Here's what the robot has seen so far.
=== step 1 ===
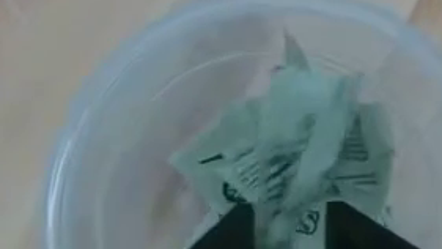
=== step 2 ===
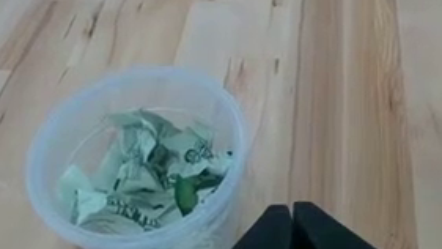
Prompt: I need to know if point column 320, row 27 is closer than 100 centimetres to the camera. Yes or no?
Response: yes

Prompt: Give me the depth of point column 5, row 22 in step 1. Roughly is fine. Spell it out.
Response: twenty centimetres

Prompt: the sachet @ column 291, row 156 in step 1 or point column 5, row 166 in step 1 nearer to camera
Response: the sachet @ column 291, row 156 in step 1

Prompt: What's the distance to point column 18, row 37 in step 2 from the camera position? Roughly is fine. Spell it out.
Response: forty-four centimetres

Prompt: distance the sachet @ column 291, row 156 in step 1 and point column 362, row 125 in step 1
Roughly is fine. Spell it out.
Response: two centimetres

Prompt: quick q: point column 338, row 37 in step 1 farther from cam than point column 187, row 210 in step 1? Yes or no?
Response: no

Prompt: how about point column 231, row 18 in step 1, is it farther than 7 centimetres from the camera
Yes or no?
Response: yes

